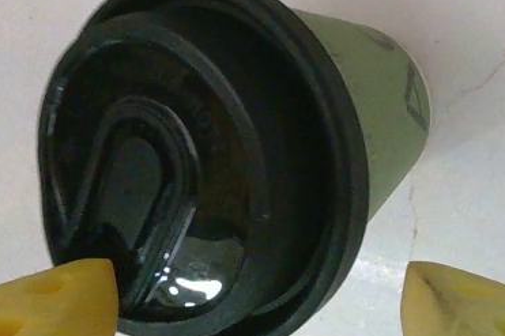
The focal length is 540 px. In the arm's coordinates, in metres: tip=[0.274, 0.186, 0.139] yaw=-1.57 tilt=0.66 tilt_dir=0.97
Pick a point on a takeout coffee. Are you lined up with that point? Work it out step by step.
Takeout coffee: pixel (227, 165)
Where the gripper would land if lowered vertically: (285, 267)
Gap right in the picture ≈ -0.011 m
Gap up in the picture ≈ 0.018 m
Picture right, in the arm's axes = (cos(yaw), sin(yaw)) = (cos(-1.57), sin(-1.57)) = (0.001, -1.000)
Picture up, in the arm's axes = (-sin(yaw), cos(yaw)) = (1.000, 0.001)
Move = gap right × picture right + gap up × picture up = -0.011 × (0.001, -1.000) + 0.018 × (1.000, 0.001) = (0.018, 0.011) m
Goal = tip + move = (0.274, 0.186) + (0.018, 0.011) = (0.292, 0.197) m
Distance to move = √(0.018² + 0.011²) = 0.021 m
Lined up (within 0.02 m)? 0.021 ≥ 0.02, so no
